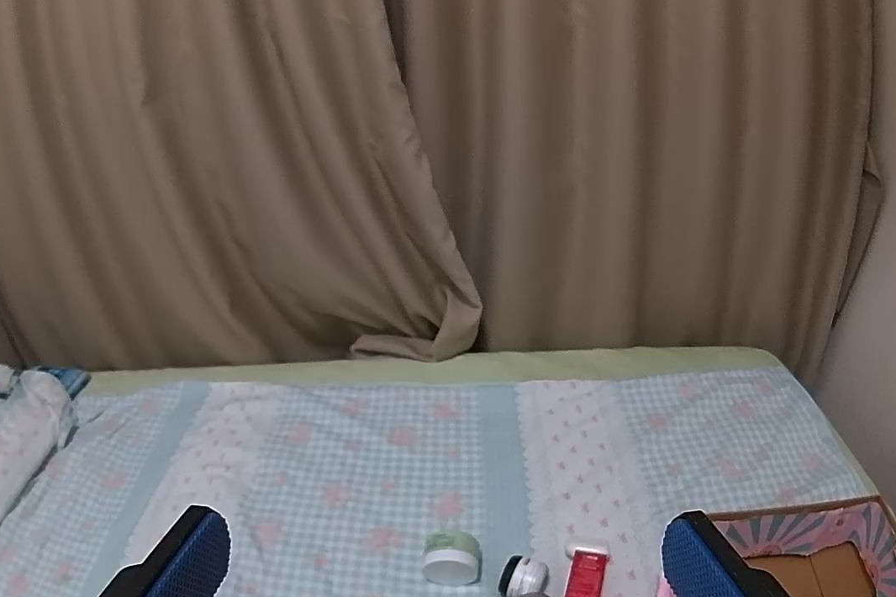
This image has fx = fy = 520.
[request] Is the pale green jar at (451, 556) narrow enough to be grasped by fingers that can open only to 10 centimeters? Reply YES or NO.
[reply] YES
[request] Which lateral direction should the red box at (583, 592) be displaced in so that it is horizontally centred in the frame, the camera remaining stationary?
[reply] left
